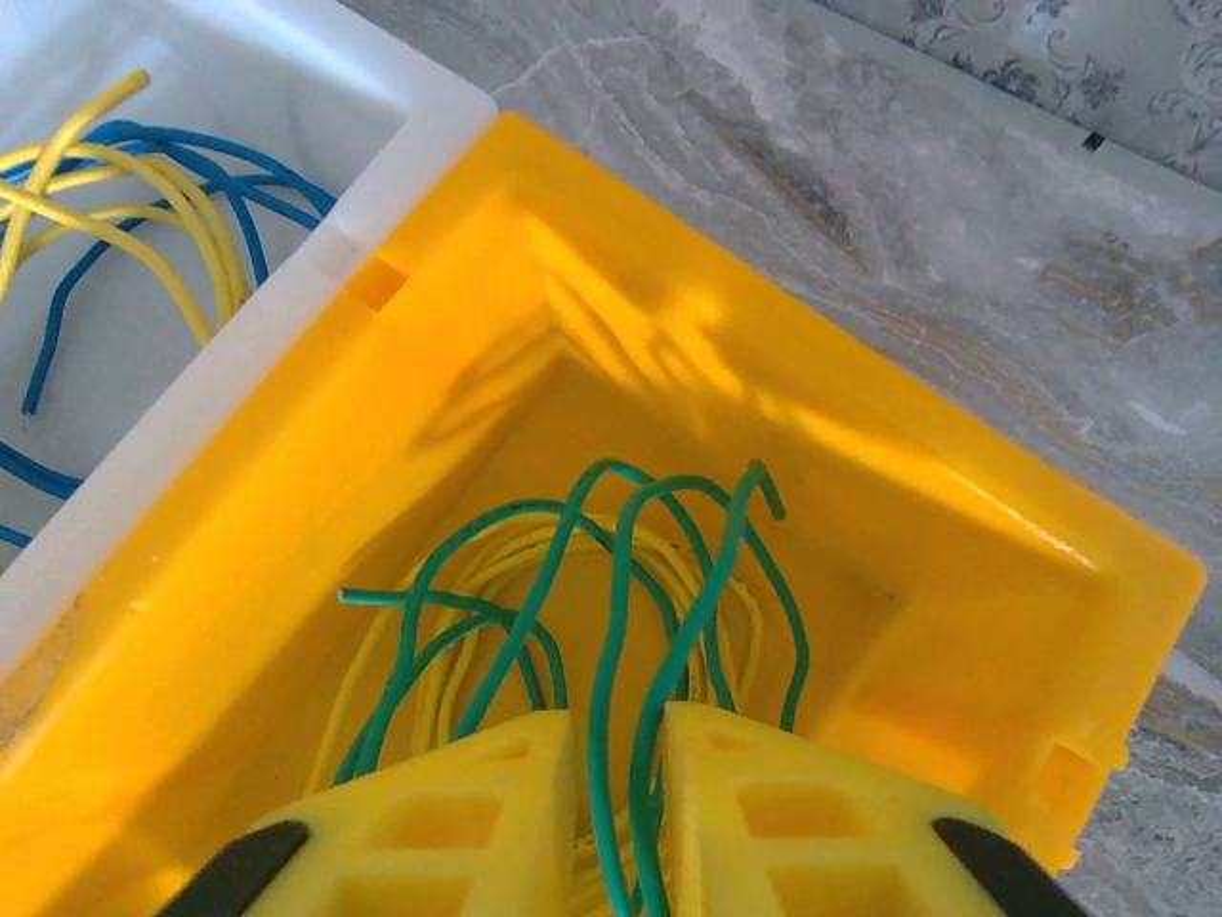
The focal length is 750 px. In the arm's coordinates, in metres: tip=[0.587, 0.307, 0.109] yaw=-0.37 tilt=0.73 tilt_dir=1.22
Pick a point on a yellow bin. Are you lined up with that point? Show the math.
Yellow bin: at (541, 325)
Where the gripper would land, going straight down: (628, 714)
Error right in the image ≈ -0.015 m
Error up in the image ≈ 0.077 m
Image right, in the arm's axes = (cos(yaw), sin(yaw)) = (cos(-0.37), sin(-0.37)) = (0.932, -0.362)
Image up, in the arm's axes = (-sin(yaw), cos(yaw)) = (0.362, 0.932)
Move = error right × image right + error up × image up = -0.015 × (0.932, -0.362) + 0.077 × (0.362, 0.932) = (0.014, 0.077) m
New position = tip + move = (0.587, 0.307) + (0.014, 0.077) = (0.601, 0.384) m
Length of the move = √(0.014² + 0.077²) = 0.078 m
Lined up (within 0.02 m)? 0.078 ≥ 0.02, so no
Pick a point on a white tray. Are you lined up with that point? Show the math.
White tray: at (298, 81)
Where the gripper would land, going straight down: (628, 714)
Error right in the image ≈ -0.057 m
Error up in the image ≈ 0.115 m
Image right, in the arm's axes = (cos(yaw), sin(yaw)) = (cos(-0.37), sin(-0.37)) = (0.932, -0.362)
Image up, in the arm's axes = (-sin(yaw), cos(yaw)) = (0.362, 0.932)
Move = error right × image right + error up × image up = -0.057 × (0.932, -0.362) + 0.115 × (0.362, 0.932) = (-0.011, 0.128) m
New position = tip + move = (0.587, 0.307) + (-0.011, 0.128) = (0.576, 0.435) m
Length of the move = √((-0.011)² + 0.128²) = 0.128 m
Lined up (within 0.02 m)? 0.128 ≥ 0.02, so no
